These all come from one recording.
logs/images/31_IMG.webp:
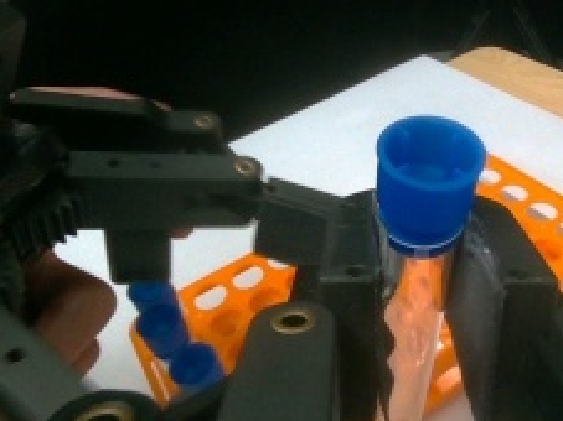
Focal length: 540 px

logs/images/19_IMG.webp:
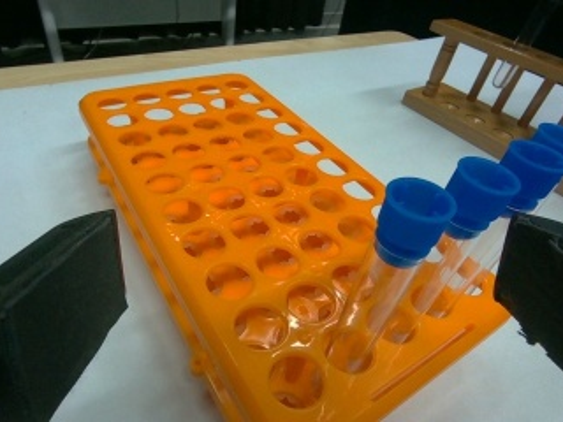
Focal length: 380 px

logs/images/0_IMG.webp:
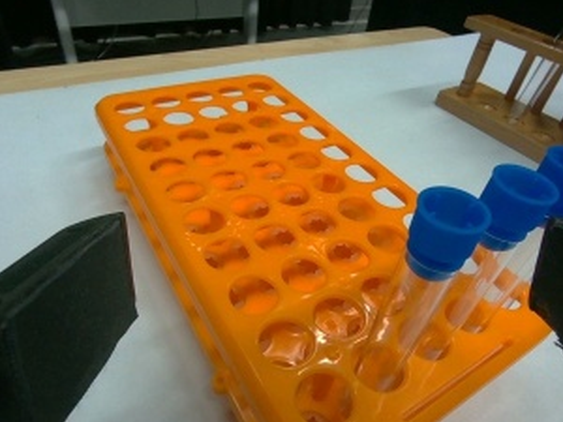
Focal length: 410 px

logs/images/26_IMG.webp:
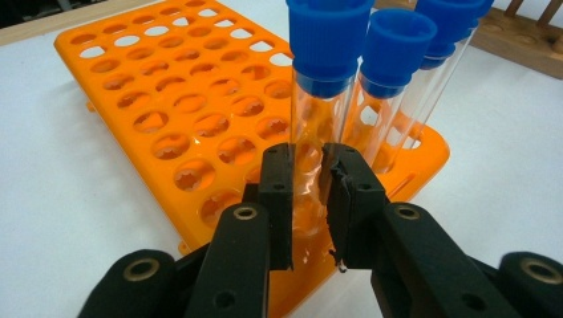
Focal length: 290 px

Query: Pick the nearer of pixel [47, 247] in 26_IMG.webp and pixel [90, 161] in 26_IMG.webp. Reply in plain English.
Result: Pixel [47, 247] in 26_IMG.webp and pixel [90, 161] in 26_IMG.webp differ in depth, and the closer of them is pixel [47, 247] in 26_IMG.webp.
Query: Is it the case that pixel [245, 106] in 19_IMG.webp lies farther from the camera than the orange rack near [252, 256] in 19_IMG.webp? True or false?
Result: true
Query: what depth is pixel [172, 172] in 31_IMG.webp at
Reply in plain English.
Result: The distance between the lens and pixel [172, 172] in 31_IMG.webp is 14.6 cm.
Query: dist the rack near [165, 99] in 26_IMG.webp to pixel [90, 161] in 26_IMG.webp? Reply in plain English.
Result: Pixel [90, 161] in 26_IMG.webp lies at a distance from the rack near [165, 99] in 26_IMG.webp of about 8.0 cm.
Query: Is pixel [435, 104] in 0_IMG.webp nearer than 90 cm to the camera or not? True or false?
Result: true
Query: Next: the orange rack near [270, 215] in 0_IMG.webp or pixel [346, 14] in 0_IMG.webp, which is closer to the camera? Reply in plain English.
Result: In the depth comparison of the orange rack near [270, 215] in 0_IMG.webp and pixel [346, 14] in 0_IMG.webp, the closer one is the orange rack near [270, 215] in 0_IMG.webp.
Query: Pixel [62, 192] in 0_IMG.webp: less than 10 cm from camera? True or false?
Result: false
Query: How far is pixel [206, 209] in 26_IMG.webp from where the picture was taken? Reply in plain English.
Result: The camera sees pixel [206, 209] in 26_IMG.webp at a depth of 11.8 cm.
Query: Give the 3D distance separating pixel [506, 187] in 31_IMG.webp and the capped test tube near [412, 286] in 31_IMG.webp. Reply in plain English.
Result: The distance from pixel [506, 187] in 31_IMG.webp to the capped test tube near [412, 286] in 31_IMG.webp is 27.1 cm.
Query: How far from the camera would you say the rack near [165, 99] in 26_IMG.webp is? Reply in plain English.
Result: The estimated depth of the rack near [165, 99] in 26_IMG.webp from the camera is 15.9 cm.
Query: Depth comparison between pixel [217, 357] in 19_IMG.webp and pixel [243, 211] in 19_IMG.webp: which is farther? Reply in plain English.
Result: Seen from the camera, of pixel [217, 357] in 19_IMG.webp and pixel [243, 211] in 19_IMG.webp the further one is pixel [243, 211] in 19_IMG.webp.
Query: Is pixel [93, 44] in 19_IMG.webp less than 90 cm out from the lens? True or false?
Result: false
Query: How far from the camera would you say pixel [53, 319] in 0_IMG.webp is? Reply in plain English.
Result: The depth at pixel [53, 319] in 0_IMG.webp is 6.2 cm.
